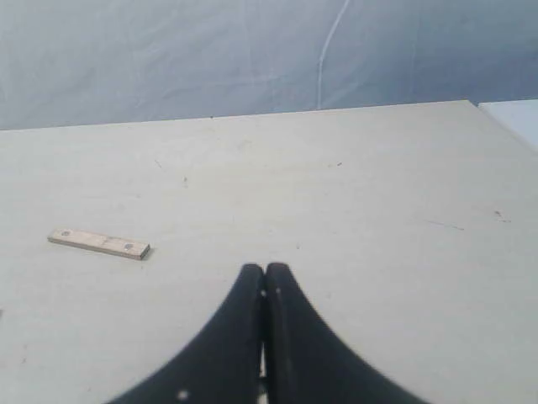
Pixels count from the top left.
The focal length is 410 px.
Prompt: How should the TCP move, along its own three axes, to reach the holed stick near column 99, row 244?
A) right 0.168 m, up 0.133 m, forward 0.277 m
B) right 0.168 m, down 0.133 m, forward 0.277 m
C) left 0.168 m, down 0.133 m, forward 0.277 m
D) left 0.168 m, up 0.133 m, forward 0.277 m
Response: C)

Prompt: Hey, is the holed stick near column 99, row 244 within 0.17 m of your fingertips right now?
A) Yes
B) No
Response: B)

